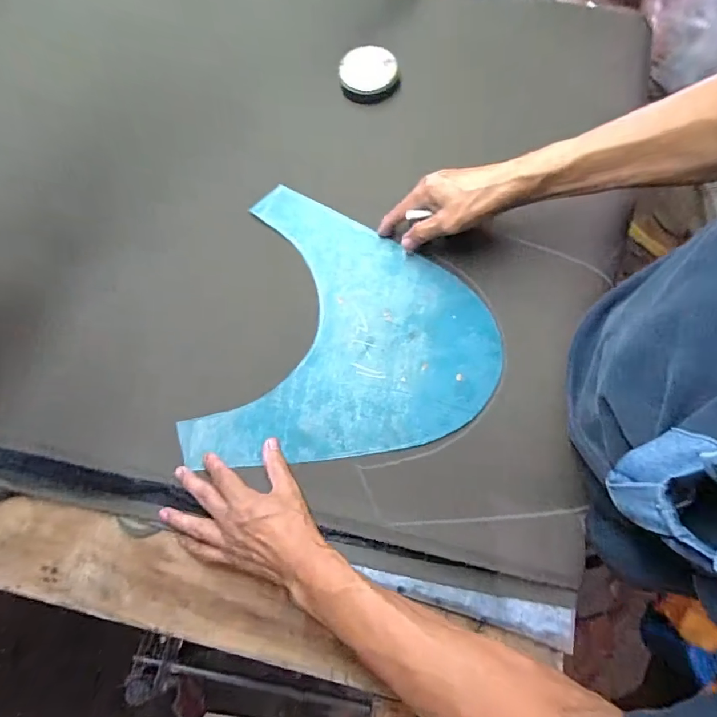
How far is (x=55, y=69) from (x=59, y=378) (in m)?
0.527

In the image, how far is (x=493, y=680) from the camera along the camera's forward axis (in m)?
0.291

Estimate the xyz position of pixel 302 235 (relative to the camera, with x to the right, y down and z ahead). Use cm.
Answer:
(-6.7, -14.9, 54.0)

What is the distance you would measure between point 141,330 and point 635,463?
0.491 metres

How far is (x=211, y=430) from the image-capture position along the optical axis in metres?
0.477

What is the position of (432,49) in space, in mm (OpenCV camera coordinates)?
(108, -451, 653)

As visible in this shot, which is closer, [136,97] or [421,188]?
[421,188]

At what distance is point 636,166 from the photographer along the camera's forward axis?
0.390 m

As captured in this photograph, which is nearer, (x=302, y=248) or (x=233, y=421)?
(x=233, y=421)

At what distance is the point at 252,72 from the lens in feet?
2.285

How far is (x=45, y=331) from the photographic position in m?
0.467

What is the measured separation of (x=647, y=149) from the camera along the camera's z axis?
37.8 centimetres

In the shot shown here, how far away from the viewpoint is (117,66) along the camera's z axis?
0.688 m

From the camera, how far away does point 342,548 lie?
43.4 centimetres

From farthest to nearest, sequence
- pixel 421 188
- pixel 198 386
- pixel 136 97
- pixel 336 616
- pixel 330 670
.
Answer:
pixel 136 97 → pixel 198 386 → pixel 421 188 → pixel 330 670 → pixel 336 616

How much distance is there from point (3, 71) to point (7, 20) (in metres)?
0.068

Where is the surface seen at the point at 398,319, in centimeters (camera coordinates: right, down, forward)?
(4.4, -4.3, 49.7)

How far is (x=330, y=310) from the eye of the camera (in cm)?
50.8

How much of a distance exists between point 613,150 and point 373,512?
1.289ft

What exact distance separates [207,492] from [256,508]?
65 mm

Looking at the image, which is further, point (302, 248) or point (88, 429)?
point (302, 248)

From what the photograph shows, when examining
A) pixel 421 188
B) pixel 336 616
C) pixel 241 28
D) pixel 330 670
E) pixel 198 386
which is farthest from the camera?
pixel 241 28

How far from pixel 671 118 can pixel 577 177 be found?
77 mm
